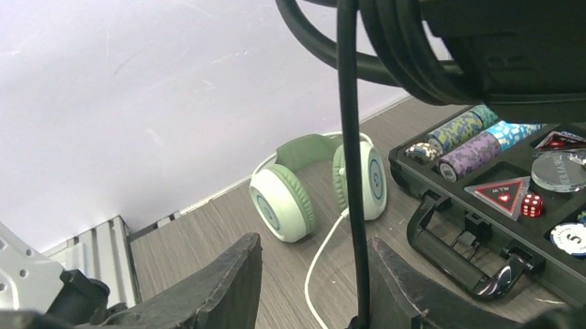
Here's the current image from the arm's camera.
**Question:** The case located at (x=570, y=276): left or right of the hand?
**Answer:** Right, no doubt.

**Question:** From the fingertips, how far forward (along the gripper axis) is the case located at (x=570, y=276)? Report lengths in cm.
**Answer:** Approximately 8.9 cm.

